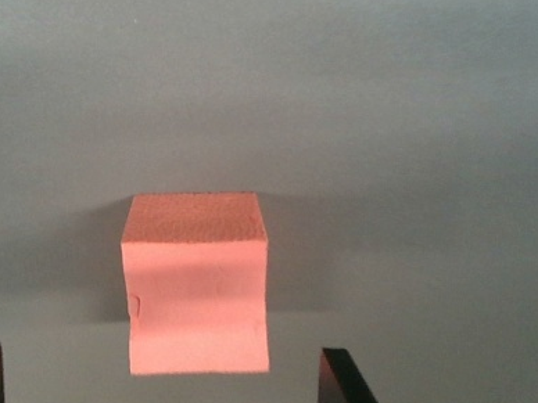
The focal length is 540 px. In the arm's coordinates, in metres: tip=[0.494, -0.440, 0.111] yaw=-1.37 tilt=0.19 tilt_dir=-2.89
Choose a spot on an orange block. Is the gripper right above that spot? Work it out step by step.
Orange block: pixel (197, 280)
Spot straight below the gripper: (168, 292)
Gap right in the picture ≈ 0.012 m
Gap up in the picture ≈ 0.005 m
Picture right, in the arm's axes = (cos(yaw), sin(yaw)) = (cos(-1.37), sin(-1.37)) = (0.199, -0.980)
Picture up, in the arm's axes = (-sin(yaw), cos(yaw)) = (0.980, 0.199)
Move = gap right × picture right + gap up × picture up = 0.012 × (0.199, -0.980) + 0.005 × (0.980, 0.199) = (0.007, -0.011) m
Target = tip + move = (0.494, -0.440) + (0.007, -0.011) = (0.501, -0.451) m
Distance to move = √(0.007² + (-0.011)²) = 0.013 m
Lined up (within 0.02 m)? 0.013 < 0.02, so yes
